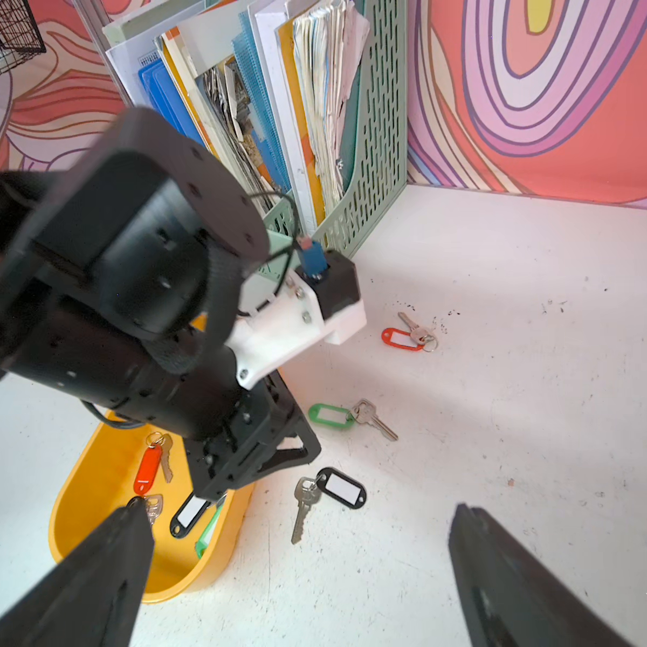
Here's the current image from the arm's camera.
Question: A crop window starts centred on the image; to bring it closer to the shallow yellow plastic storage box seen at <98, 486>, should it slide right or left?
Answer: left

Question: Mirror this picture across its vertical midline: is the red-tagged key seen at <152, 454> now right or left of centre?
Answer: right

